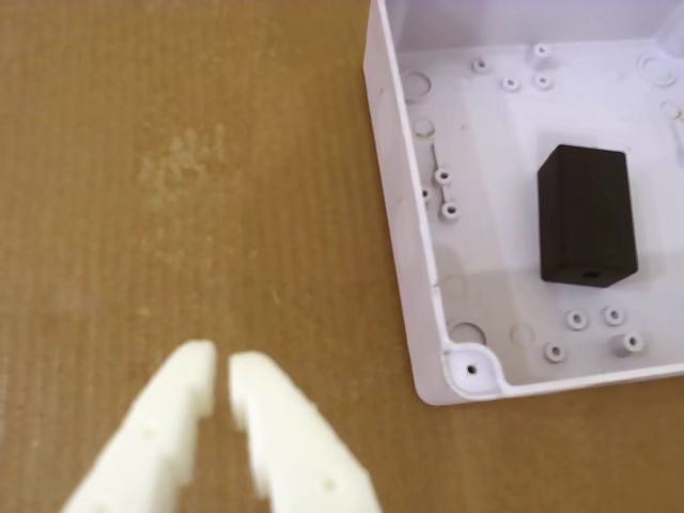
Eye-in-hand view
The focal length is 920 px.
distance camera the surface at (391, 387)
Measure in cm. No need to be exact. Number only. 25
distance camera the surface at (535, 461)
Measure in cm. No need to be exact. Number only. 25
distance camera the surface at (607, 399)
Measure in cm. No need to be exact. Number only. 25
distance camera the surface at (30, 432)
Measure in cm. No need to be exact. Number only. 23
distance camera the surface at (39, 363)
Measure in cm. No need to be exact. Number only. 24
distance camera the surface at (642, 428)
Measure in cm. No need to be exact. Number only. 25
